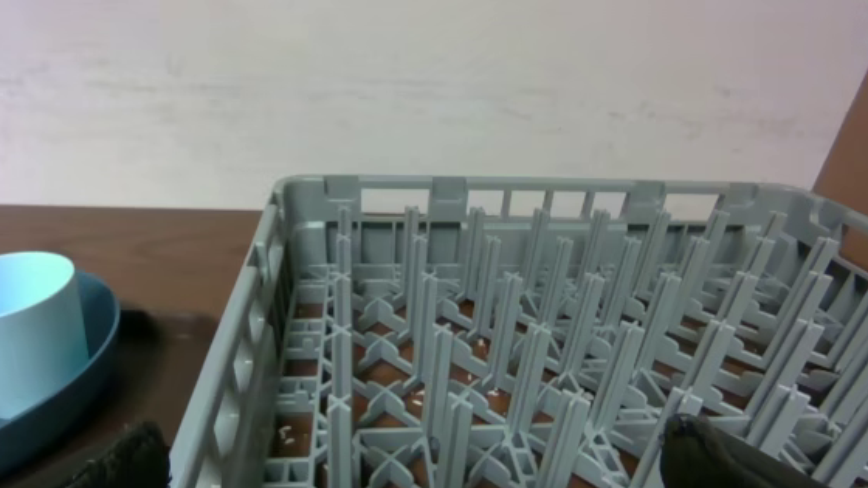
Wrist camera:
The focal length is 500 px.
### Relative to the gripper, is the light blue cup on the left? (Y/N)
Y

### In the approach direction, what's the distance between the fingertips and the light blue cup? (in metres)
about 0.160 metres

